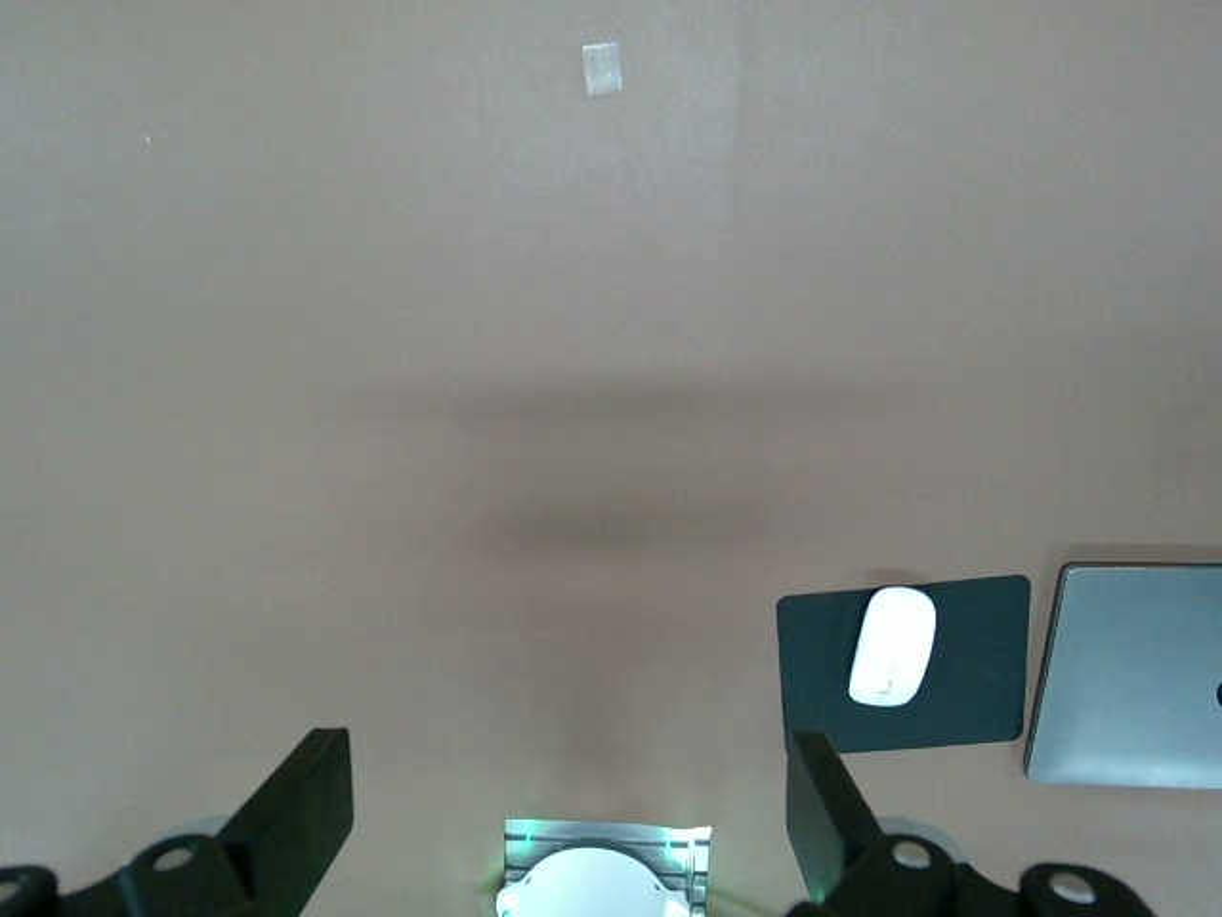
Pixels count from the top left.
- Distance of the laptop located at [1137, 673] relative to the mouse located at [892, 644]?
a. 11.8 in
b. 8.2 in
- b
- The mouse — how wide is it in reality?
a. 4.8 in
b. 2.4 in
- b
